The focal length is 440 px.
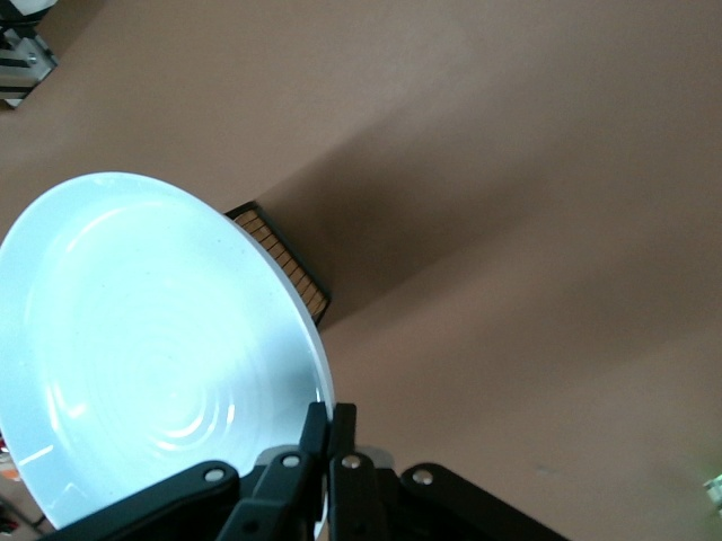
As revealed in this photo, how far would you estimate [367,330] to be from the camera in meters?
0.573

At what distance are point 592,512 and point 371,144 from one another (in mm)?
601

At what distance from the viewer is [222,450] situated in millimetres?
192

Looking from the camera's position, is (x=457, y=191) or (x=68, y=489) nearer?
(x=68, y=489)

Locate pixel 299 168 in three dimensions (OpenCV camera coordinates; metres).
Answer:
(-0.075, -0.121, 0.507)

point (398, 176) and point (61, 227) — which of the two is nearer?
point (61, 227)

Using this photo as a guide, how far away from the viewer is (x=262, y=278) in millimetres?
167

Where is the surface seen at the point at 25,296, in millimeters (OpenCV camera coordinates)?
(-155, 11, 197)

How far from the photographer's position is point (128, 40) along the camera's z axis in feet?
1.586

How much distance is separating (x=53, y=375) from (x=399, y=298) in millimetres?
392

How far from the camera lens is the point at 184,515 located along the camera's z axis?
0.321 feet

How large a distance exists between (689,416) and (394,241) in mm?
434

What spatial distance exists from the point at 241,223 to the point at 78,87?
25.7 centimetres

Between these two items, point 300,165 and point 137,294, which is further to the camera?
point 300,165

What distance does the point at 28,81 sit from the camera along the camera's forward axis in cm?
50.9

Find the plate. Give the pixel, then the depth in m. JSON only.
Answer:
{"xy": [148, 351], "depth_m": 0.195}

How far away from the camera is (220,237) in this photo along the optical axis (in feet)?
0.549

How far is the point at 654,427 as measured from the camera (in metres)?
0.559
